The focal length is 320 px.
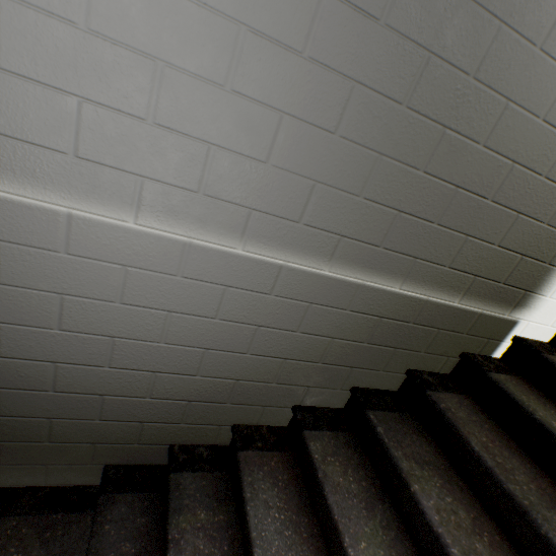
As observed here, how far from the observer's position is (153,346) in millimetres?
1378

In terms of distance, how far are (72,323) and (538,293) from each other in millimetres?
2344

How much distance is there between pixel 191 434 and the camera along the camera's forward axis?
1691 mm

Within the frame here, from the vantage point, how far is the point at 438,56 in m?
1.15

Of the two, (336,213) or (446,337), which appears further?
(446,337)

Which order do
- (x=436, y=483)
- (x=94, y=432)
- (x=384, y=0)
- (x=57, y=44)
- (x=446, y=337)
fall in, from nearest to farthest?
(x=57, y=44) < (x=384, y=0) < (x=436, y=483) < (x=94, y=432) < (x=446, y=337)

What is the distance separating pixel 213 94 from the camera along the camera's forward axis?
1020 mm

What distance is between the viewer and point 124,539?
1.38m

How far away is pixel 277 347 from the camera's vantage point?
61.5 inches

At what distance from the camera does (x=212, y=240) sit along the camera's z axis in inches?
48.5

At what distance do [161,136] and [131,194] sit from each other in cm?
21

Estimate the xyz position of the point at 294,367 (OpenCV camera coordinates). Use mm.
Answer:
(84, 465, 1655)

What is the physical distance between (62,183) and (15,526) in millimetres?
1595

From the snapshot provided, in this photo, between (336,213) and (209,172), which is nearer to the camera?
(209,172)

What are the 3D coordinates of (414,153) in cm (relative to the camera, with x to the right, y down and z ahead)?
(52, -47, 129)

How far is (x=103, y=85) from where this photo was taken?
0.94 metres

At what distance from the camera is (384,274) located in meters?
1.52

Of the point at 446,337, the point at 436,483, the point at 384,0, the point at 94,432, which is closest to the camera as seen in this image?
the point at 384,0

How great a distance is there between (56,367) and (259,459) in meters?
1.03

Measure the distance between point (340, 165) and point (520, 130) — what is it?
2.52 ft

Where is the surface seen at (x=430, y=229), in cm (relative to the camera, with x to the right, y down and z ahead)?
(67, -21, 147)

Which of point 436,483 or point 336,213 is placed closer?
point 336,213

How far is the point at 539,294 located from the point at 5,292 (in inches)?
100
